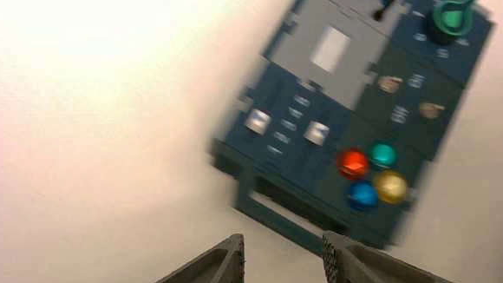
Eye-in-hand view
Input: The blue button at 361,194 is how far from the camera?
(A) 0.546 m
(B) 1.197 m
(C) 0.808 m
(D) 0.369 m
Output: D
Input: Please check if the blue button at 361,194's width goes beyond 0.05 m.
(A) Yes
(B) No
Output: B
